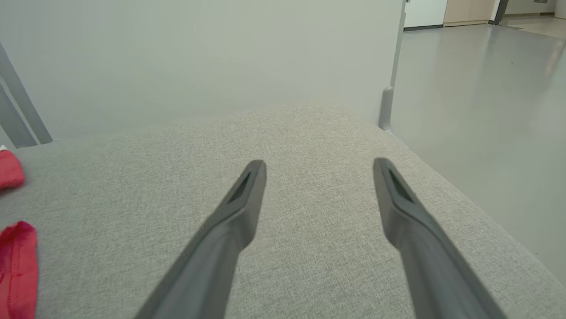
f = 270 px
Q: From this vantage point, how far off is the pale grey floor near <507, 114>? Measure in centimetres. Tell me briefly.
A: The distance from the camera to the pale grey floor near <507, 114> is 133.8 cm.
Q: Distance from camera: which is greater, pixel <252, 5> or pixel <96, 262>? Tell me briefly.
A: Checking pixel <252, 5> against pixel <96, 262>, the farther from the camera turns out to be pixel <252, 5>.
Q: How far is pixel <371, 208> from where the picture was taken? Measure in centimetres. Tell me briefly.
A: Pixel <371, 208> is at a depth of 26.2 cm.
Q: Give me the depth of pixel <495, 165>. Measure in centimetres. Tell me briefly.
A: The camera sees pixel <495, 165> at a depth of 99.6 cm.
Q: Judging from the image, how far is the pale grey floor near <507, 114> from pixel <495, 165>? Measure in centimetres. Tell me briefly.
A: As the crow flies, the pale grey floor near <507, 114> to pixel <495, 165> is 57.2 cm.
Q: From the camera, how far is pixel <259, 27>? Measure in centimetres. Tell me briefly.
A: In camera coordinates, pixel <259, 27> has a depth of 67.7 cm.
